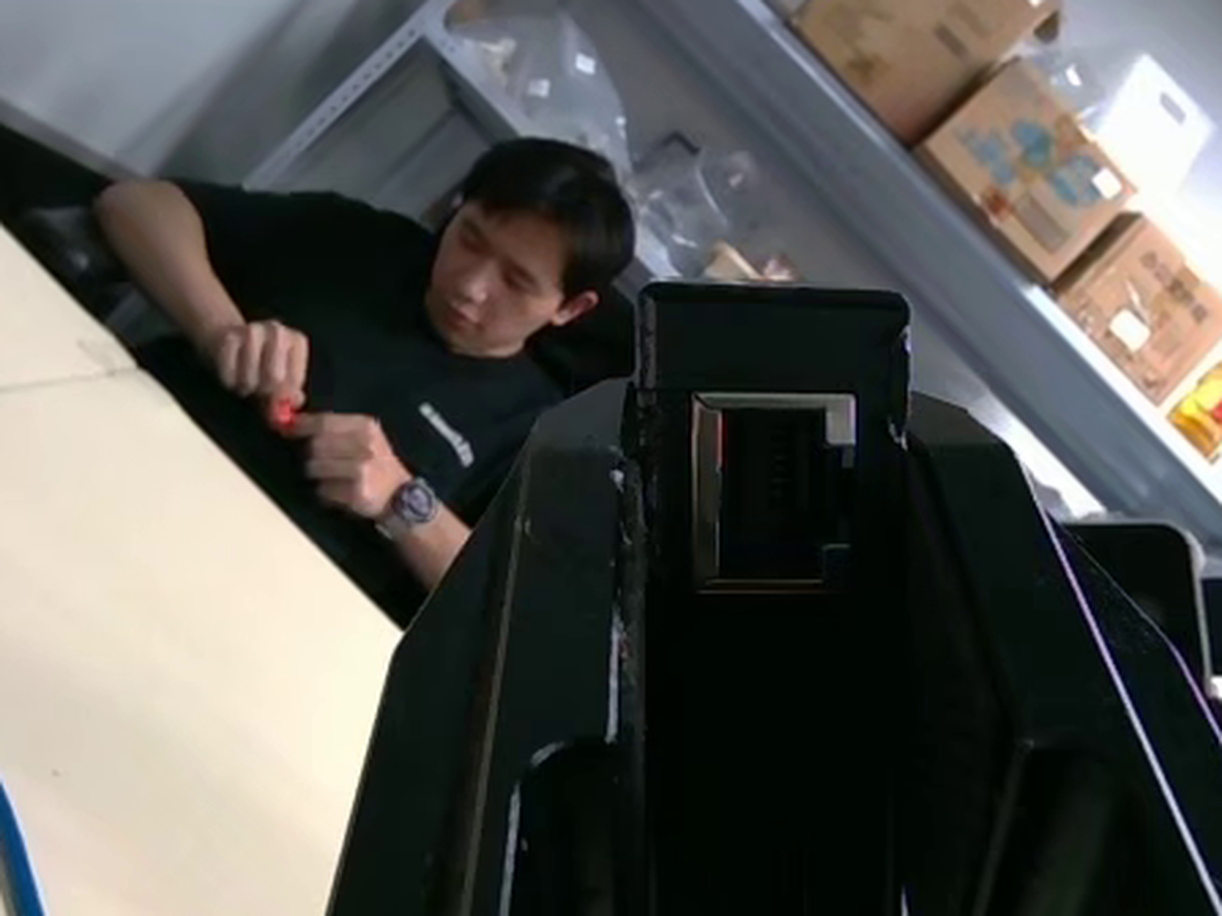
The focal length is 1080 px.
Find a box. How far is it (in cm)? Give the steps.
Location: (1012, 149)
Opposite edges: (965, 101), (1100, 236)
Size in the image = √((1100 − 965)² + (236 − 101)²) = 191 px
Physical size ≈ 27.0 cm
Distance = focal length × physical size ÷ size in the image = 1080 × 27.0 ÷ 191 = 152.7 cm
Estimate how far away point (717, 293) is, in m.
0.091
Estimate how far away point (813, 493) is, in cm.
8.5
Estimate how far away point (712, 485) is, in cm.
8.6
